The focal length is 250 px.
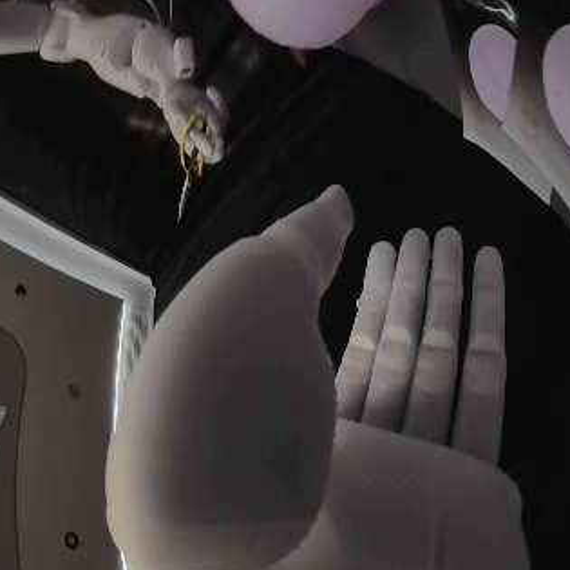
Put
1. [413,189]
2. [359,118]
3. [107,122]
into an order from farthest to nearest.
[107,122], [359,118], [413,189]

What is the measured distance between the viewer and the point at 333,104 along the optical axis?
35.24 inches

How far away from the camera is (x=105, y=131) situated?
3.585 ft

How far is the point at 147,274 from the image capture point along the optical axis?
172.8cm

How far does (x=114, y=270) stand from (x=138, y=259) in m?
0.191

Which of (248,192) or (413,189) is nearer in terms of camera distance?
(413,189)

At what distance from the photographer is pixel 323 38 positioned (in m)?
0.199

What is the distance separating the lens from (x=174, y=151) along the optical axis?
1.321m

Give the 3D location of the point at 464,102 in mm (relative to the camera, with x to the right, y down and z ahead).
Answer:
(203, -176, 209)

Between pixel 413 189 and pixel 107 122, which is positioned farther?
pixel 107 122

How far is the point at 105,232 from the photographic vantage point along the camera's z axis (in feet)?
4.625

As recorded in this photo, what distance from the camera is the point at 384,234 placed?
58.6 centimetres

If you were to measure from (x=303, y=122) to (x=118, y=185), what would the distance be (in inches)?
44.88

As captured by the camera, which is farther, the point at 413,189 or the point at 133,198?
the point at 133,198

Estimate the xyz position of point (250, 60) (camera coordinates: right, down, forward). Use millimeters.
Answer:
(-201, -961, 1117)

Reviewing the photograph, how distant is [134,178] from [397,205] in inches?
57.58

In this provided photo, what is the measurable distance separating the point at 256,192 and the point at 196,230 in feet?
1.849

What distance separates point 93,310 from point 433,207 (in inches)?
69.02

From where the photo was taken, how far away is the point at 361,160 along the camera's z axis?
71.6 cm

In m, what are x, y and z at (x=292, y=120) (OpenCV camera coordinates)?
(0.025, -0.627, 1.074)

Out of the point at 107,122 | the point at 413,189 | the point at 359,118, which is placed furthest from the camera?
the point at 107,122

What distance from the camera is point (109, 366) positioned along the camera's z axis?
122.2 cm

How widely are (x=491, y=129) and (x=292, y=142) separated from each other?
0.922m
